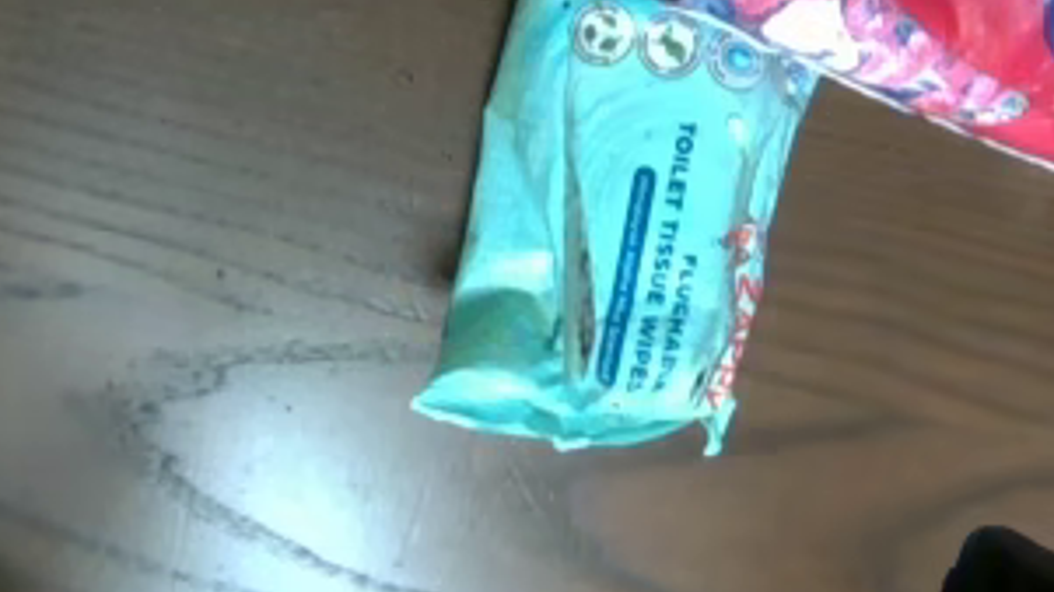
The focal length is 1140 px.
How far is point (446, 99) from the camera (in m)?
0.276
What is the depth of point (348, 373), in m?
0.293
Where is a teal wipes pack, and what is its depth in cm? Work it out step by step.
Location: (646, 106)
Edge pixels: (480, 157), (769, 215)
Size in pixels = sqrt((769 - 480)**2 + (215 - 157)**2) = 295 px
Actual size ~ 6.5 cm
Distance = focal length * actual size / size in pixels = 1140 * 6.5 / 295 = 25.1 cm
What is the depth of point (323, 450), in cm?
29.8
